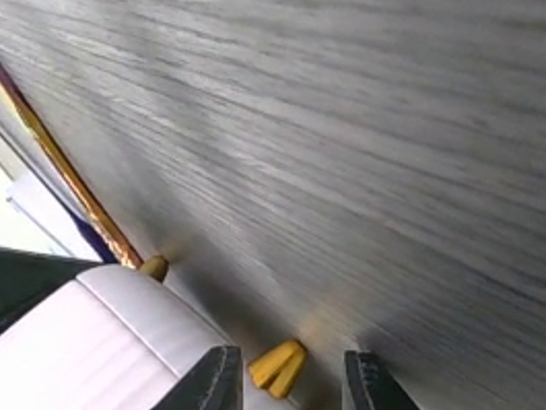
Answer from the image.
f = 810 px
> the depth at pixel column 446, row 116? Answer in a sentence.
Along the camera's viewing axis, pixel column 446, row 116 is 0.068 m out.
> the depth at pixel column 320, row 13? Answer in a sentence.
Along the camera's viewing axis, pixel column 320, row 13 is 0.073 m out.
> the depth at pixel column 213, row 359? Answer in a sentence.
Along the camera's viewing axis, pixel column 213, row 359 is 0.135 m out.
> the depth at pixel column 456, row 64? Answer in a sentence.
Along the camera's viewing axis, pixel column 456, row 64 is 0.062 m out.
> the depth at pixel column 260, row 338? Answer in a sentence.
Along the camera's viewing axis, pixel column 260, row 338 is 0.229 m out.
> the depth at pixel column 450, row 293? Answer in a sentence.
Along the camera's viewing axis, pixel column 450, row 293 is 0.094 m out.
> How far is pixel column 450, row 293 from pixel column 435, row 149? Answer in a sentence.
In the real scene, pixel column 450, row 293 and pixel column 435, row 149 are separated by 0.027 m, point to point.
